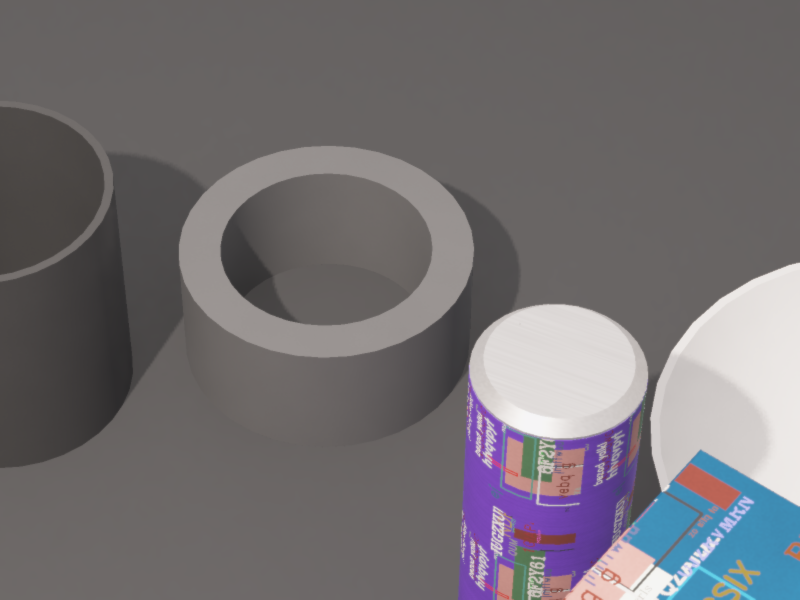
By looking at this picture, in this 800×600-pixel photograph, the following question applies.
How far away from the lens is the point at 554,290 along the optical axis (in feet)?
3.015

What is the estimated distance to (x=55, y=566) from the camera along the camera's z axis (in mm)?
828

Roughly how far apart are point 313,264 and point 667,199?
143mm

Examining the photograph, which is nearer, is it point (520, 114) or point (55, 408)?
point (55, 408)

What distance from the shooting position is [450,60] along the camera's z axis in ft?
3.307

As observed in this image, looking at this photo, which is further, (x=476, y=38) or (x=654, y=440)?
(x=476, y=38)

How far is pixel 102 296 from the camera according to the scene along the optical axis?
32.64 inches

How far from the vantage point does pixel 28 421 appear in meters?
0.842

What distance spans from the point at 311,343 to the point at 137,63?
21.9 cm

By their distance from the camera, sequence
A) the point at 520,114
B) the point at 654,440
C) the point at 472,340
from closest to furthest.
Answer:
the point at 654,440, the point at 472,340, the point at 520,114

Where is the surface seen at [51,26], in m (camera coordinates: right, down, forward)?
(-0.147, -0.115, 1.020)

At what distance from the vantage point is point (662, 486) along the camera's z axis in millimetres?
796

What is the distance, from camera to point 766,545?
58.5 centimetres

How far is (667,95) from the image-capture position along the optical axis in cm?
99.5

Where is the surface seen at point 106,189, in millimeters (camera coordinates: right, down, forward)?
(-99, -37, 819)

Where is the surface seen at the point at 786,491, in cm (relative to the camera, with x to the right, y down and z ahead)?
(13.5, 6.7, 84.8)

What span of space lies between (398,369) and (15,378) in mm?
132

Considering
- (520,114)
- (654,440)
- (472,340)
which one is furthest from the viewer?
(520,114)

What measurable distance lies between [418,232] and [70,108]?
18.0cm

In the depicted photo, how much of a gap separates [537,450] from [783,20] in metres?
0.381

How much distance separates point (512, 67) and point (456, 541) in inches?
9.77

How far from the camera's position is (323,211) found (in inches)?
35.68
